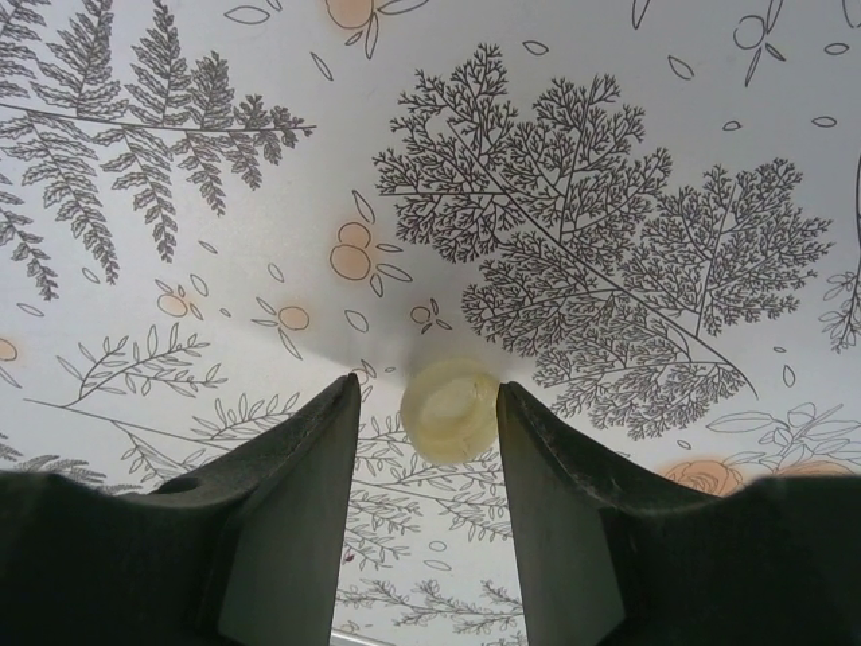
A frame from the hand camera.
the pale yellow bottle cap horizontal offset from tool tip	right: 0.007 m
